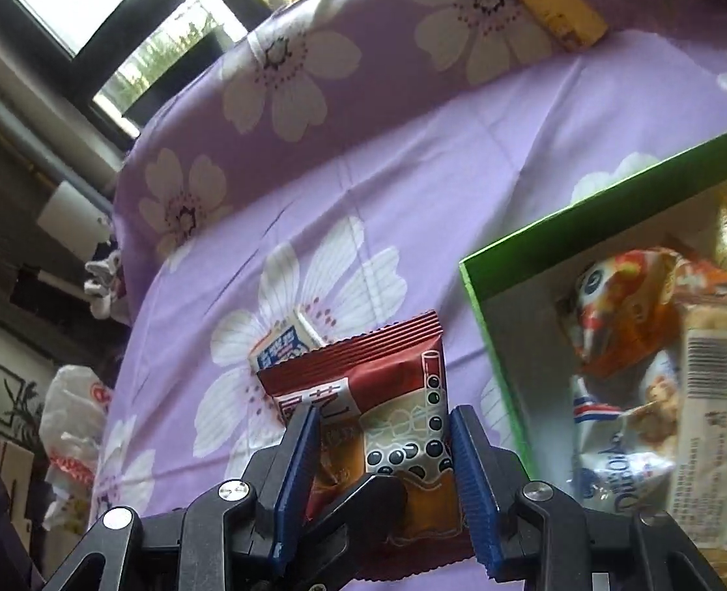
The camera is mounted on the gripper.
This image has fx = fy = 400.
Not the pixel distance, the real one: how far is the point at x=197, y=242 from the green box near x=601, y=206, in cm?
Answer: About 57.8 cm.
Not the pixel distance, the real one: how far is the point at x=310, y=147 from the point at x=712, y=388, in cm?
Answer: About 55.1 cm.
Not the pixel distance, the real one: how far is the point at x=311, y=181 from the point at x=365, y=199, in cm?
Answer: About 13.0 cm.
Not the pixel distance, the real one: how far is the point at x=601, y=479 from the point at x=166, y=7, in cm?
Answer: About 140.1 cm.
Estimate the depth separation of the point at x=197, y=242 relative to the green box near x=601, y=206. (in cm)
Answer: About 42.4 cm.
